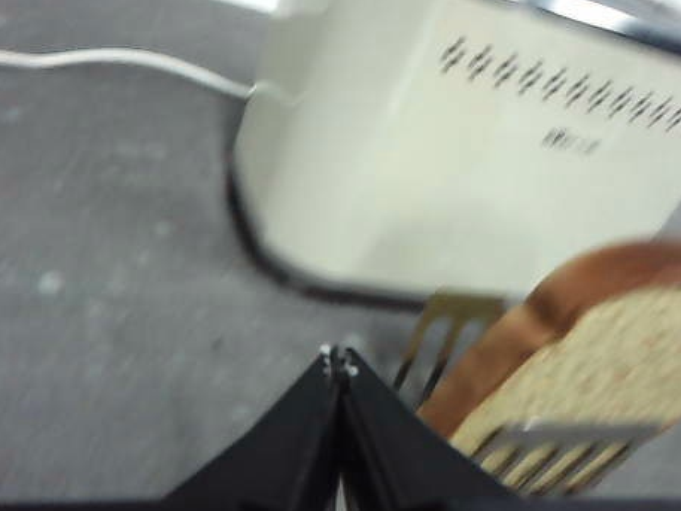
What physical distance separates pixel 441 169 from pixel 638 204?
12.6 centimetres

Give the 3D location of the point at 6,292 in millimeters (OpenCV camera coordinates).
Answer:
(-143, 16, 291)

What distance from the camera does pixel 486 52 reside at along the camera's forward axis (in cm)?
28.1

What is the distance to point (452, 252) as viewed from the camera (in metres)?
0.349

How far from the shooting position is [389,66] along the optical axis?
28.2cm

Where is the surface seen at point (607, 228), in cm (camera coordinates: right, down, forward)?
(14.6, -1.5, 37.1)

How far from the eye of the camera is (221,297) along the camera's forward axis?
33.6 cm

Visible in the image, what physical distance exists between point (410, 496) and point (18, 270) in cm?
27.2

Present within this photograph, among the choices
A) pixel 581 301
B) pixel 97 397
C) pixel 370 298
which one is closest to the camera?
pixel 581 301

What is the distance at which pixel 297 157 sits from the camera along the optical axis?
32.4 cm

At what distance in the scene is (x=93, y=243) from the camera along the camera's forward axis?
1.100ft

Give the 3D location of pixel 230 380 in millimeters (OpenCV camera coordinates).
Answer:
(-48, 54, 294)

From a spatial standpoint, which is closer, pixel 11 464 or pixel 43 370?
pixel 11 464

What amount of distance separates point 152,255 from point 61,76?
19.7 cm

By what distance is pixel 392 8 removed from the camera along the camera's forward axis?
0.270m

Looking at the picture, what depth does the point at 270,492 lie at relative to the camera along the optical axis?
81 mm

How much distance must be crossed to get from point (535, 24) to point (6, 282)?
0.251 meters

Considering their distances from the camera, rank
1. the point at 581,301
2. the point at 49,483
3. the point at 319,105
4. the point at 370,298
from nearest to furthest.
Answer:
1. the point at 581,301
2. the point at 49,483
3. the point at 319,105
4. the point at 370,298

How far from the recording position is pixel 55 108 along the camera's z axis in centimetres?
42.8

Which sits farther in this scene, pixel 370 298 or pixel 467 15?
pixel 370 298

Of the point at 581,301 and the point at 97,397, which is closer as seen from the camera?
the point at 581,301

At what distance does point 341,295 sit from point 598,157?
0.490ft

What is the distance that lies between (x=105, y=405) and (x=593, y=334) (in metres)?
0.180
